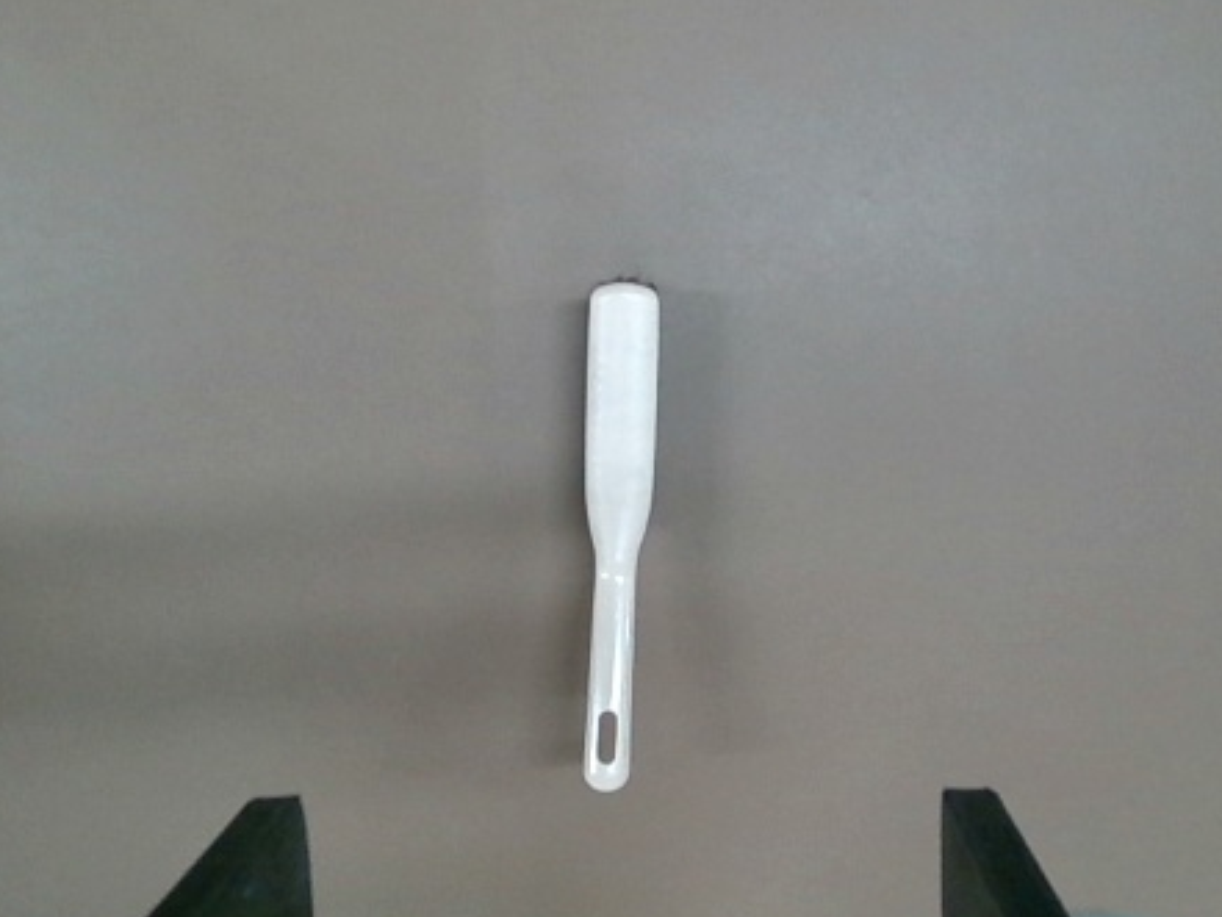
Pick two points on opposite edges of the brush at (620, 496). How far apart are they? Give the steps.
Actual size ~ 28.4 cm
Edge pixels: (619, 788), (622, 284)
Size in the image = sqrt((622 - 619)**2 + (788 - 284)**2) = 504 px
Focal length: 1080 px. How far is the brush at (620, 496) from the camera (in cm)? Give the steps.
Depth = focal length * actual size / size in the image = 1080 * 28.4 / 504 = 60.9 cm
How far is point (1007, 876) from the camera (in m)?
0.123
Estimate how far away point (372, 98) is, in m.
0.621
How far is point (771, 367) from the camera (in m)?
0.645
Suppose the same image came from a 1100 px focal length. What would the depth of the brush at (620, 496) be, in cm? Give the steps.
Depth = focal length * actual size / size in the image = 1100 * 28.4 / 504 = 62.0 cm
